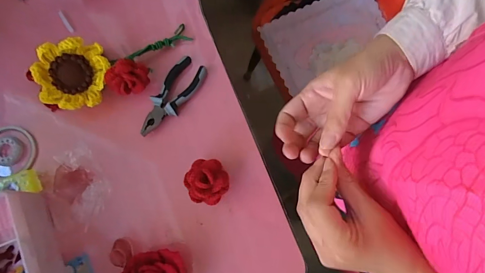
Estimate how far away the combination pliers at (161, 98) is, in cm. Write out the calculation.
Edges: (191, 62), (140, 130)
Physical span across the view ≈ 14.4 cm
Apparent span = √((191 - 140)² + (130 - 62)²) = 85 px
Focal length ≈ 320 px
Distance = focal length × physical span / apparent span = 320 × 14.4 / 85 = 54.2 cm
